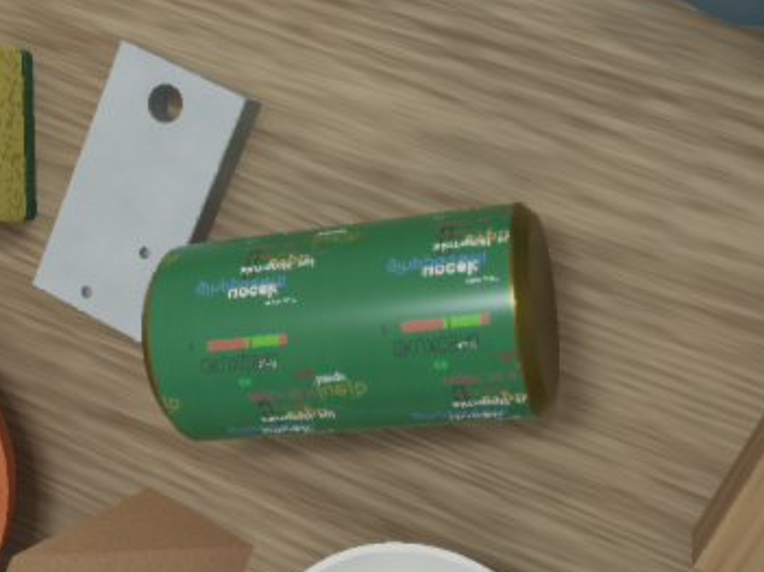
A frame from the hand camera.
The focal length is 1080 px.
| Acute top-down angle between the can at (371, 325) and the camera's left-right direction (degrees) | 7 deg |
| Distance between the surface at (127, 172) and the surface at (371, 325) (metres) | 0.125 meters |
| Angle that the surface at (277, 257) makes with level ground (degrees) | 51 deg |
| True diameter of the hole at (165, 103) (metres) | 0.014 meters |
